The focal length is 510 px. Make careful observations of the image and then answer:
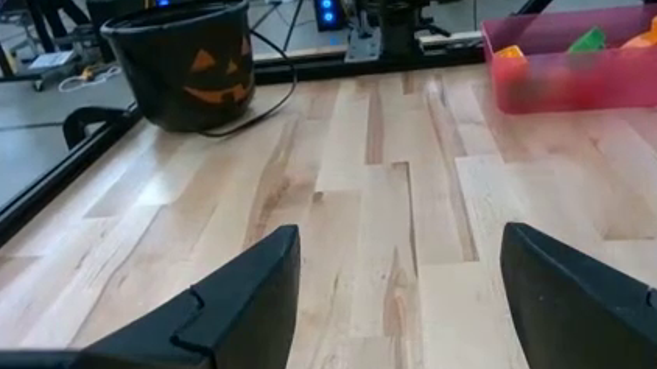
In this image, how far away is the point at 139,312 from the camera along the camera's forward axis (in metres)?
0.357

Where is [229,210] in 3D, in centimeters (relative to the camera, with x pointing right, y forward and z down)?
(-8.6, 45.4, 2.3)

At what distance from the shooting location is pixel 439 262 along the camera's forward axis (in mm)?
352

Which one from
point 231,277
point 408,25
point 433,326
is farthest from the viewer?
point 408,25

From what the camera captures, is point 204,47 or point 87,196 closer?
point 87,196

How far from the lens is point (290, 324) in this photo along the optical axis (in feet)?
0.313

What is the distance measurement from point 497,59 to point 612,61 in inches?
4.50

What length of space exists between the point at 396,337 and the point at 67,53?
436.2cm

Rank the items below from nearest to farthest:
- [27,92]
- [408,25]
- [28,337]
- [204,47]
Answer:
[28,337] → [204,47] → [408,25] → [27,92]

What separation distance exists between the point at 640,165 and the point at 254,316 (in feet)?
1.453

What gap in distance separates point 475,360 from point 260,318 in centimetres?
23.2

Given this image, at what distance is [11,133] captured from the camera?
3.181m

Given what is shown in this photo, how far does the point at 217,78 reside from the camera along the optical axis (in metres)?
0.590

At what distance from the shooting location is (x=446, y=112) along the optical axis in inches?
22.47

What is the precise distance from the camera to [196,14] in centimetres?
66.7

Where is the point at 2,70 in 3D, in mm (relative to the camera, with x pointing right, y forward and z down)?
(-2483, 3930, -872)

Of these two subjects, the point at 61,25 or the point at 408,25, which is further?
the point at 61,25

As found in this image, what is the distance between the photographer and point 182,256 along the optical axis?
405 mm

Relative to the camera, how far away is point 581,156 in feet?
1.455

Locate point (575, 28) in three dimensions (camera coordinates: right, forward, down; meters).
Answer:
(0.329, 0.641, -0.208)

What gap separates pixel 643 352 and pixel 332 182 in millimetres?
413

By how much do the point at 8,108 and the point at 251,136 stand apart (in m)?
3.751

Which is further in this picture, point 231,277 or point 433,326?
point 433,326
